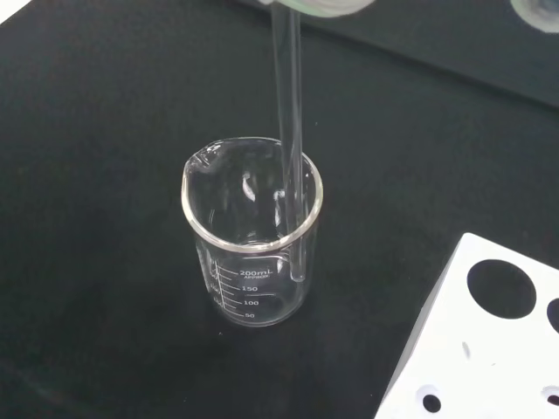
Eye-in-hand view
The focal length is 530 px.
Which object, the spot at pixel (232, 162) or the spot at pixel (24, 216), has more distance to the camera? Tell me briefly.
The spot at pixel (24, 216) is the more distant one.

Estimate the true distance between the spot at pixel (206, 25) and the spot at pixel (431, 175). Tell me briefly.
About 24.3 cm, straight-line.

Does the spot at pixel (340, 24) lie farther from the camera than the spot at pixel (431, 175)?
Yes

Range to the spot at pixel (241, 264)? Tell me briefly.
Its depth is about 25.1 cm.

